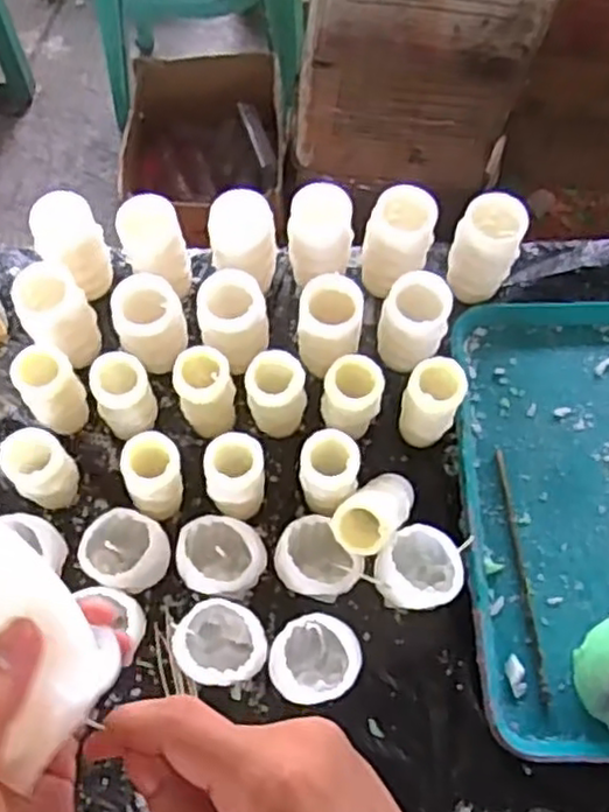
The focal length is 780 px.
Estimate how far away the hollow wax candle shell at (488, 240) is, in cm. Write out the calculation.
Opposite edges: (503, 192), (467, 304)
Real size ≈ 11.9 cm
Size in the image = sqrt((503 - 467)^2 + (304 - 192)^2) = 118 px
Distance from the camera = focal length * real size / size in the image = 780 * 11.9 / 118 = 78.7 cm
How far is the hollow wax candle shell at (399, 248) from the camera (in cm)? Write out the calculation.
Opposite edges: (407, 184), (384, 298)
Real size ≈ 11.7 cm
Size in the image = sqrt((407 - 384)^2 + (298 - 184)^2) = 116 px
Distance from the camera = focal length * real size / size in the image = 780 * 11.7 / 116 = 78.7 cm
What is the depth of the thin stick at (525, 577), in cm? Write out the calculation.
Opposite edges: (499, 449), (547, 708)
Real size ≈ 24.7 cm
Size in the image = sqrt((547 - 499)^2 + (708 - 449)^2) = 263 px
Distance from the camera = focal length * real size / size in the image = 780 * 24.7 / 263 = 73.3 cm
